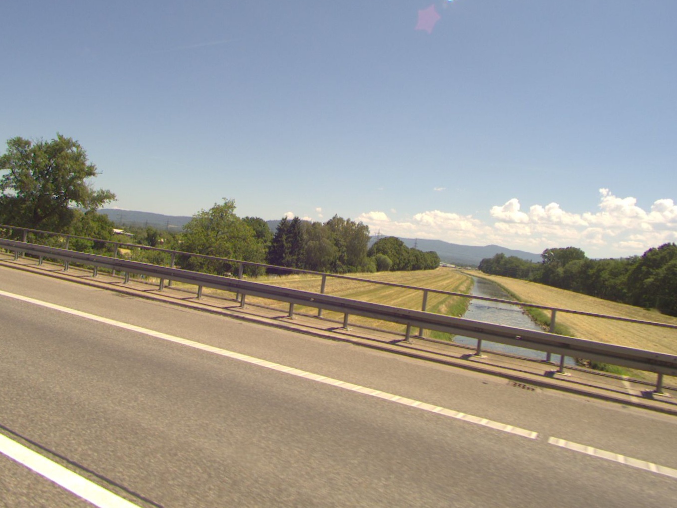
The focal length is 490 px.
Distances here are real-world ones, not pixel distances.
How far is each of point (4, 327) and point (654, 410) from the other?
9242 millimetres

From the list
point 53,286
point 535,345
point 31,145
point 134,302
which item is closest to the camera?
point 535,345

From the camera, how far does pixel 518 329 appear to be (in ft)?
28.6

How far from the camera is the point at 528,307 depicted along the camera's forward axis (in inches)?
387

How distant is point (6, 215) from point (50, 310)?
55.4 m

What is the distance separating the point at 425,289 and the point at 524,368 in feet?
8.36

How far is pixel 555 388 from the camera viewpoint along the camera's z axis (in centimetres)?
795

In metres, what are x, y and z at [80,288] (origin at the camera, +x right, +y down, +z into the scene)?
(-6.64, 0.85, 12.02)

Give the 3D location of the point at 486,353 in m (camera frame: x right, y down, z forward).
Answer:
(2.79, 1.83, 9.75)

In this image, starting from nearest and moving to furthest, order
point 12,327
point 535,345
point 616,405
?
point 12,327
point 616,405
point 535,345

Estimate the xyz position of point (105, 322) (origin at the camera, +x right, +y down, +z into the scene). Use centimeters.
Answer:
(-396, 112, 798)

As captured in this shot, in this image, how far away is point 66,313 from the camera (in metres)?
8.26

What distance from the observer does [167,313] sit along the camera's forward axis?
983 centimetres

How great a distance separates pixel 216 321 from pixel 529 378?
5754 mm

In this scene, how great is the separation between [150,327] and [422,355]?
4.78 metres

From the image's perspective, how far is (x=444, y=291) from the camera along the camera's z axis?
34.5ft

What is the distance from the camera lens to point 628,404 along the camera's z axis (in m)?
7.58

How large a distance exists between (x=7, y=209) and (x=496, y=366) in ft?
197

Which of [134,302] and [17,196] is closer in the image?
[134,302]

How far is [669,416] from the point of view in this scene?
727 cm

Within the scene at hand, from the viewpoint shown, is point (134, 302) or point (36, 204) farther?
point (36, 204)

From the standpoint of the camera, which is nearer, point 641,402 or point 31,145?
point 641,402

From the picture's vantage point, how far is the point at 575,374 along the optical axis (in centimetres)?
889
